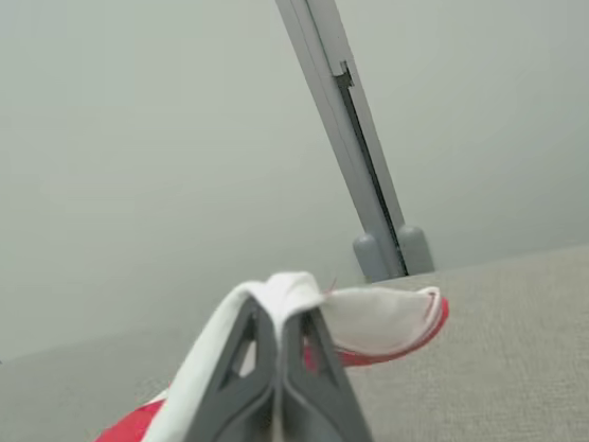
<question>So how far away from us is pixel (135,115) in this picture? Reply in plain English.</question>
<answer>Looks like 687 millimetres.</answer>
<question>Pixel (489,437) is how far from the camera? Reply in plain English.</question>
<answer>Looks like 320 millimetres.</answer>
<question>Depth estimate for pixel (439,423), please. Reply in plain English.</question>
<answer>342 millimetres, roughly.</answer>
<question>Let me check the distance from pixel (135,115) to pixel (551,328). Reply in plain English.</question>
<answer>That's roughly 544 millimetres.</answer>
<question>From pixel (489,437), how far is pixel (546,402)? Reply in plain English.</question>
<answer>About 44 millimetres.</answer>
